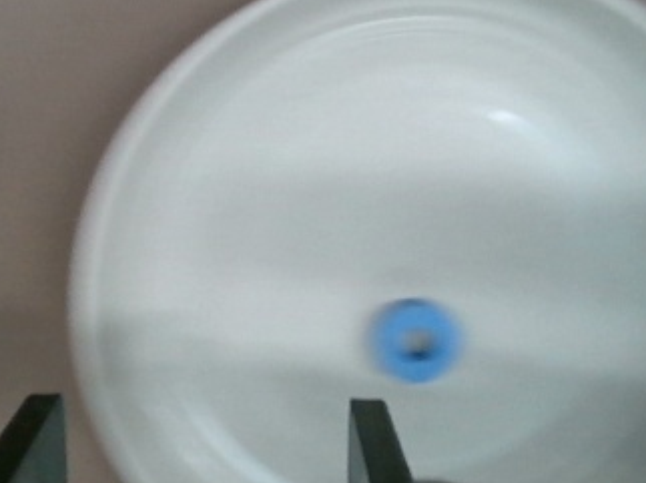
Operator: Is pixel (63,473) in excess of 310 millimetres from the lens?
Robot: no
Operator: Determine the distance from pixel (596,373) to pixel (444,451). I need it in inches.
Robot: ~2.1 inches
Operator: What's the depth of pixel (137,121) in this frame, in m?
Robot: ~0.202 metres
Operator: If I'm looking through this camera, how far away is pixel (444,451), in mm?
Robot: ~259 millimetres
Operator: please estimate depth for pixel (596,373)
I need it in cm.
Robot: ~25.3 centimetres
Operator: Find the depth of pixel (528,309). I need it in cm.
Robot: ~24.8 centimetres
